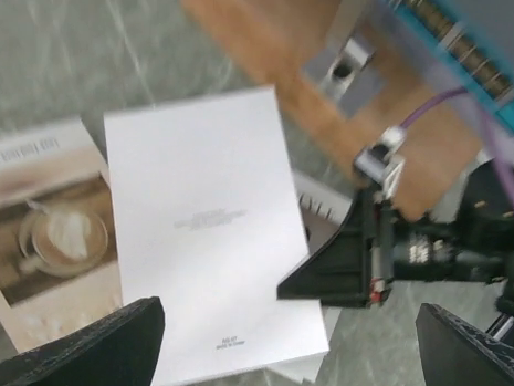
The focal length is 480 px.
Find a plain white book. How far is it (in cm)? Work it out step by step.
Position in the image: (203, 194)
Edge pixels: (179, 103), (236, 373)
Size in the image = √((236 - 179)² + (373 - 103)²) = 276 px
Physical size ≈ 27.2 cm
Depth = focal length × physical size / size in the image = 480 × 27.2 / 276 = 47.3 cm
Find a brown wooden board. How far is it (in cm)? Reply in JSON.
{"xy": [265, 22], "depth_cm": 66.9}
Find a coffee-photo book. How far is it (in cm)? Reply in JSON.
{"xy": [18, 190], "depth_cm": 45.6}
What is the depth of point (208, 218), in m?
0.454
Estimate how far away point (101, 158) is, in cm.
50.4
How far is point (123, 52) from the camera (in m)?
0.594
